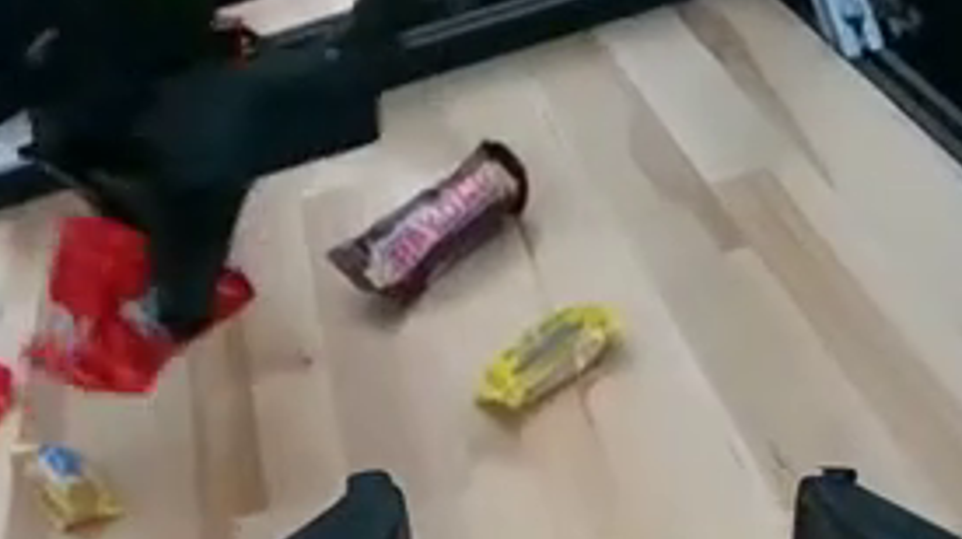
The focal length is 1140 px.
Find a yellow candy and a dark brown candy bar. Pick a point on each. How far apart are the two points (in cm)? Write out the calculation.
Yellow candy: pixel (568, 344), depth ~ 41.9 cm
Dark brown candy bar: pixel (460, 211), depth ~ 48.3 cm
Offset across the image ~ 7.0 cm
Depth offset = 48.3 - 41.9 = 6.4 cm
Distance = sqrt(offset across the image**2 + depth offset**2) = sqrt(7.0**2 + 6.4**2) = 9.5 cm
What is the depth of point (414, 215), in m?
0.484
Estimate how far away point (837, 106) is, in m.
0.519
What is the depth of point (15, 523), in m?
0.423
